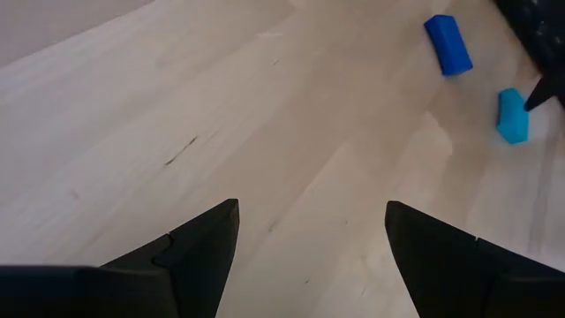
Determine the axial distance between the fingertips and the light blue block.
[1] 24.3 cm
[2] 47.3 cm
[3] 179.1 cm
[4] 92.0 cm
[1] 24.3 cm
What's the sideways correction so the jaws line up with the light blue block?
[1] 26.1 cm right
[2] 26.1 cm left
[1] 26.1 cm right
